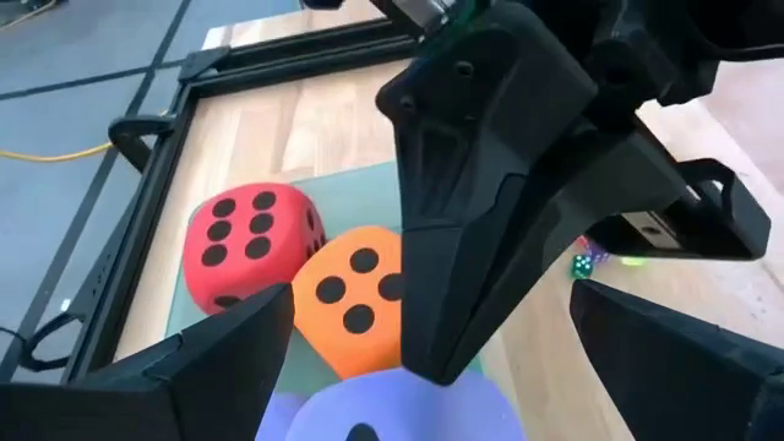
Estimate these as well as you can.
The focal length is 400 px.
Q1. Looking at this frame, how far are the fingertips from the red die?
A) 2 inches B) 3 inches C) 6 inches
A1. C) 6 inches

